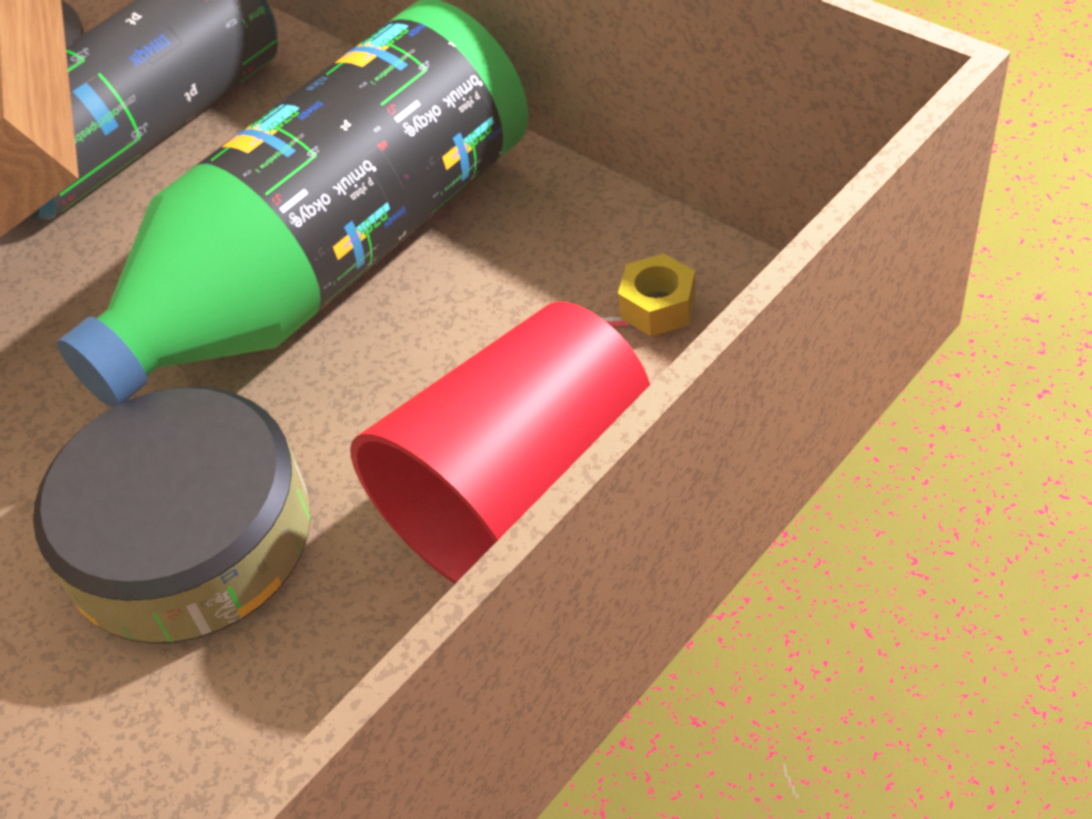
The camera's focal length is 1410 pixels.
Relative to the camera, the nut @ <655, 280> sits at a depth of 20.7 inches.
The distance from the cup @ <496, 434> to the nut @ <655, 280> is 5.3 inches.
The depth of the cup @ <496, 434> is 16.4 inches.
